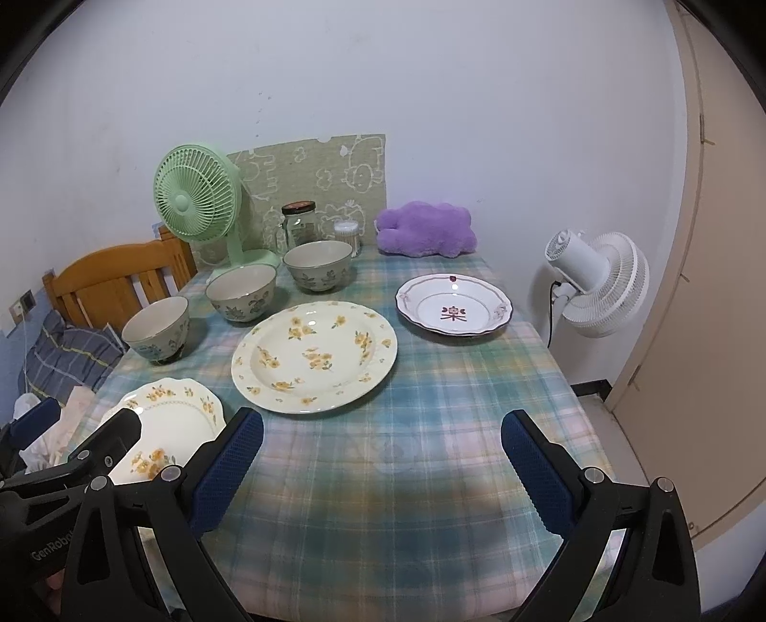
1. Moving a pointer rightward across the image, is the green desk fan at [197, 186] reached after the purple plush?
no
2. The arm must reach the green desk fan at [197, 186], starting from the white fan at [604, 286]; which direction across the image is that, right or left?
left
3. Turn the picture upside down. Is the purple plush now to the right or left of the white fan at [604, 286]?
right
